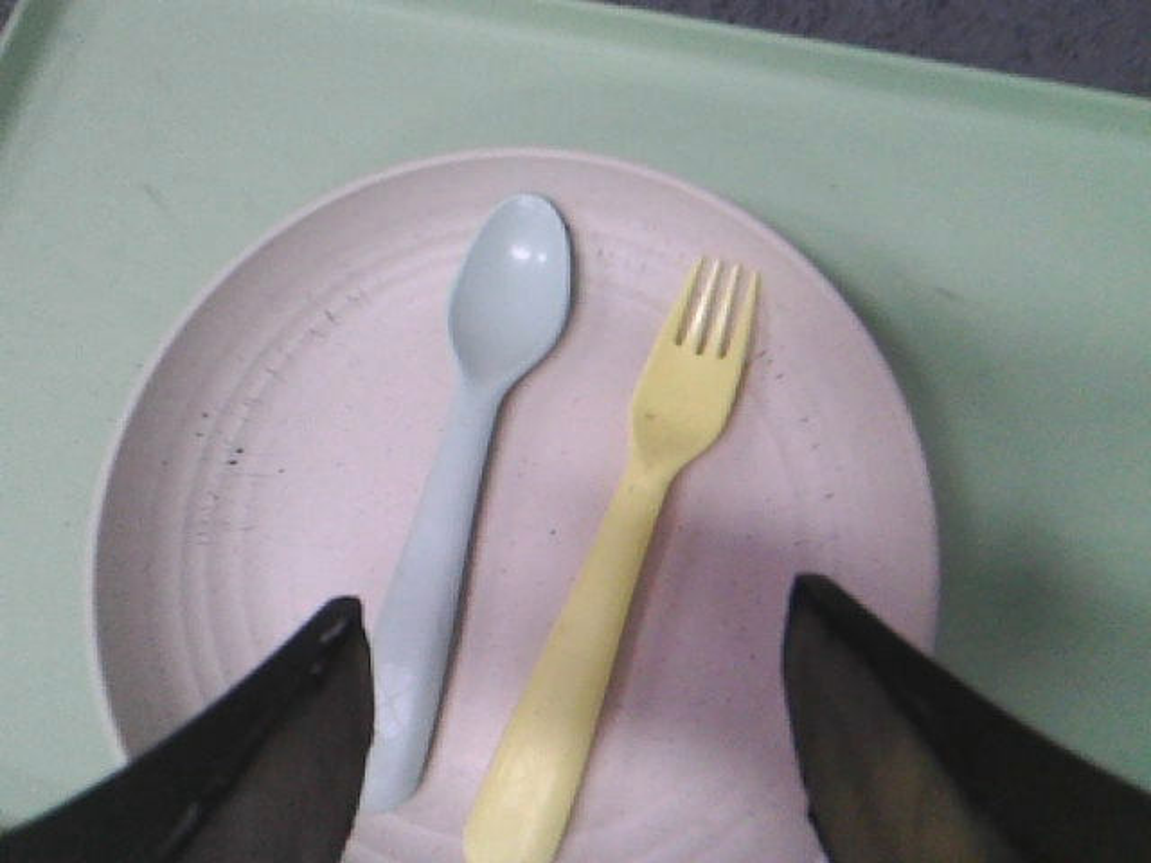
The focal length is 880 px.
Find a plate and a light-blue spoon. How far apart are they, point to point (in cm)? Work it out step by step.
Plate: at (277, 444), depth: about 24.3 cm
Light-blue spoon: at (513, 286), depth: about 24.4 cm
Offset in the image plane: about 7.8 cm
Depth offset = 24.4 - 24.3 = 0.1 cm
Total distance = sqrt(offset in the image plane^2 + depth offset^2) = sqrt(7.8^2 + 0.1^2) = 7.8 cm
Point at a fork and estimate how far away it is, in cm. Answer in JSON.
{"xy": [689, 382], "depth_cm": 23.6}
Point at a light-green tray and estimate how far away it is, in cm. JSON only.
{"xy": [973, 205], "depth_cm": 24.6}
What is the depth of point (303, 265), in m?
0.241
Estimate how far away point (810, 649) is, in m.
0.103
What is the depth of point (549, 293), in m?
0.243
